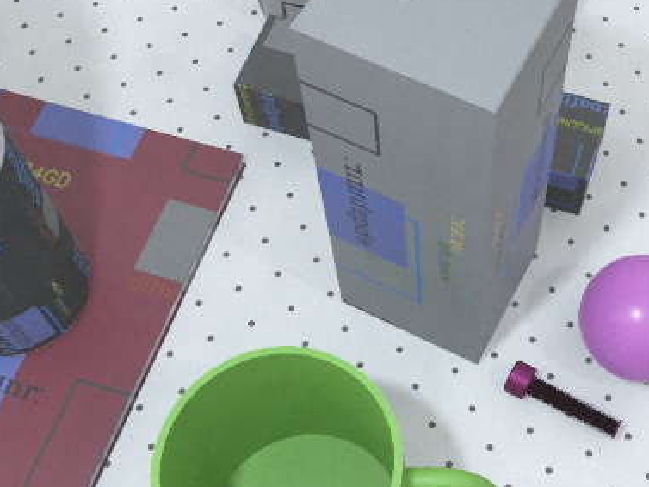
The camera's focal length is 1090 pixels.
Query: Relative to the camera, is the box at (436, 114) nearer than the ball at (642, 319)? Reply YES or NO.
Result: YES
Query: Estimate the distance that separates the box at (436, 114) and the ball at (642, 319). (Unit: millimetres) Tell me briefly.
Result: About 162 mm apart.
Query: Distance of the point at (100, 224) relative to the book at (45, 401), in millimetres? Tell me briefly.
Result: Close to 90 mm.
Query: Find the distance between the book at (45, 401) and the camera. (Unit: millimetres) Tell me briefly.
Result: Looks like 504 mm.
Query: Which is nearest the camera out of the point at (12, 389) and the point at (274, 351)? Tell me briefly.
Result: the point at (274, 351)
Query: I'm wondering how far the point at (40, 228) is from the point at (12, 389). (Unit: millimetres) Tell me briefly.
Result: It comes to 88 mm.
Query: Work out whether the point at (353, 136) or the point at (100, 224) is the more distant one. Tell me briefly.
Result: That would be the point at (100, 224).
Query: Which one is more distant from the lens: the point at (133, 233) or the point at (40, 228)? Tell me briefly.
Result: Farther: the point at (133, 233)
